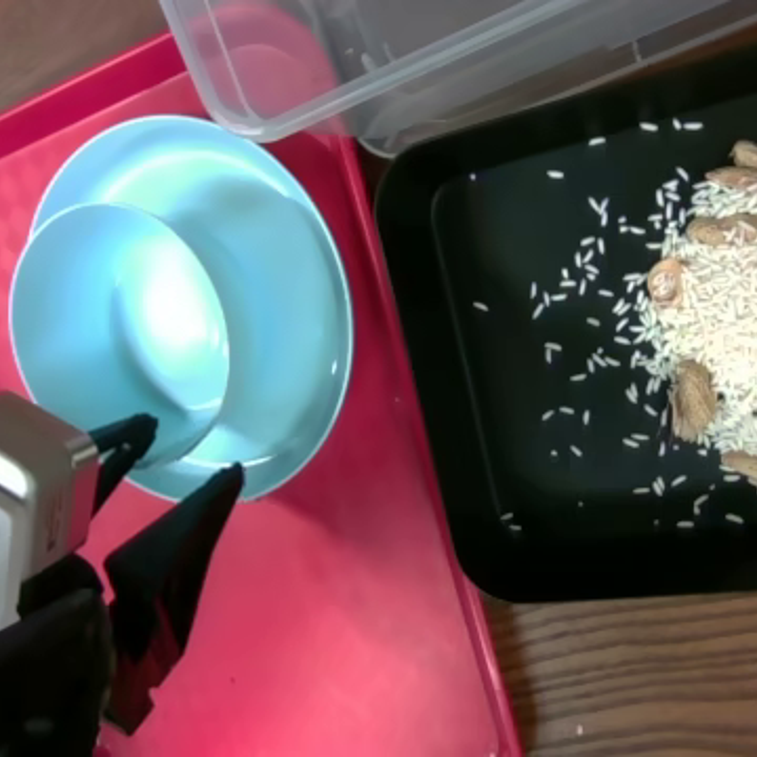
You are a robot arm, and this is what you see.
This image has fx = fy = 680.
distance, fingertips to the red tray at (341, 665) (centimeters) = 29.5
the light blue plate at (167, 165) vertical alignment error from the gripper's centerline, hand camera (centimeters; count down as positive) = -3.0
jaw tip to the light blue bowl at (116, 308) distance (centimeters) = 29.7
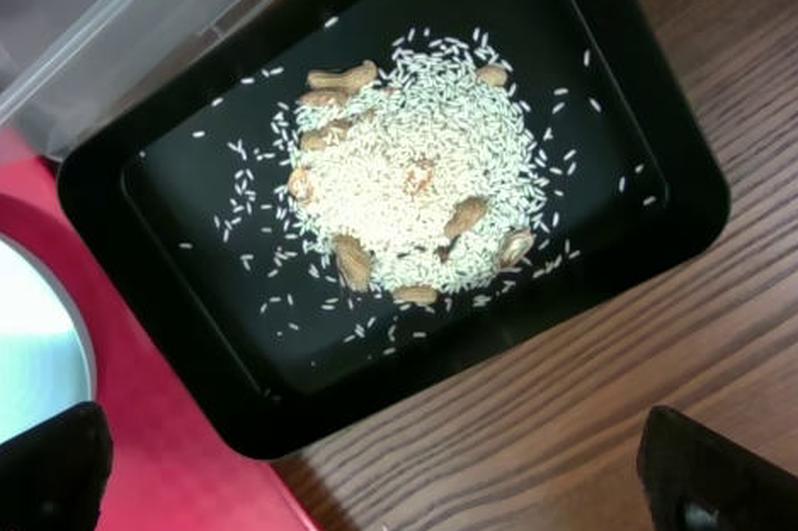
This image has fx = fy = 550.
distance, fingertips to the red tray at (188, 487) (centimeters) = 30.3
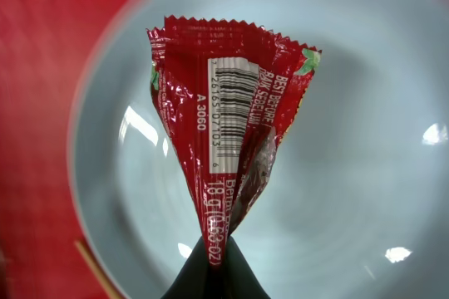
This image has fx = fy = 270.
distance, fingertips to the red wrapper at (234, 71) (centimeters) = 6.0
